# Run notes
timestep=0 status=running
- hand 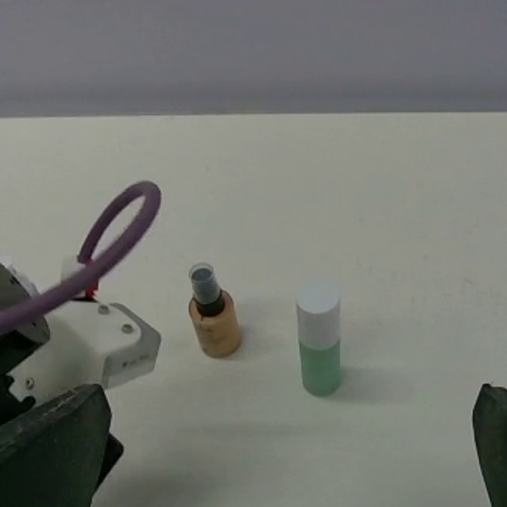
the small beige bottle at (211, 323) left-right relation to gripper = left
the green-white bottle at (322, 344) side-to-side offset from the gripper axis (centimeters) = 2.4 right
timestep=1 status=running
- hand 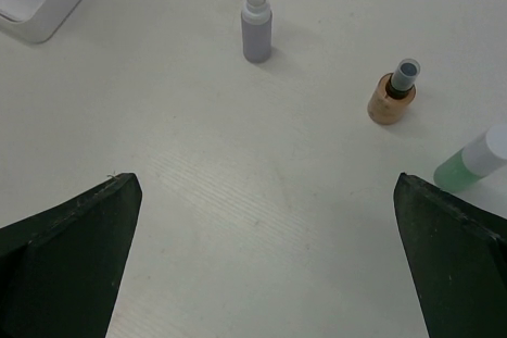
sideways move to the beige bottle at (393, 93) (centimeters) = 11.9 right
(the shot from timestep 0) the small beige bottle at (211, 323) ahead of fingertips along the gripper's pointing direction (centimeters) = 22.6
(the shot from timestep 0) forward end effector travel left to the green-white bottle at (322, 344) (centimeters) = 18.5
